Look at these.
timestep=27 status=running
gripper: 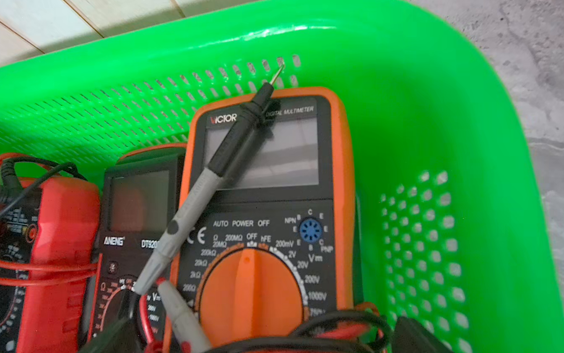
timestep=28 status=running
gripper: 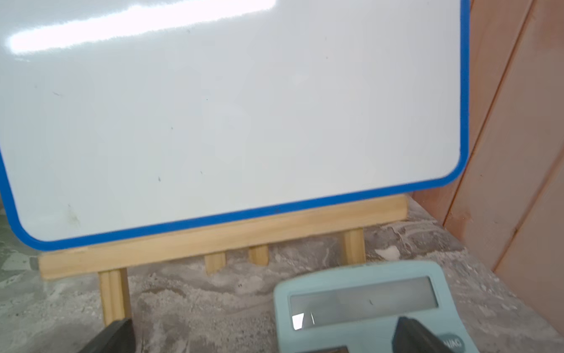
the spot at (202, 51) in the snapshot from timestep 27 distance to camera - 4.9 inches
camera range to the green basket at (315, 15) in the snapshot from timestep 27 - 4.5 inches
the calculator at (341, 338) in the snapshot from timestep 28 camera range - 7.1 inches
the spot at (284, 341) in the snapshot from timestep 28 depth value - 7.1 inches
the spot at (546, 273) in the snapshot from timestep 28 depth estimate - 10.2 inches
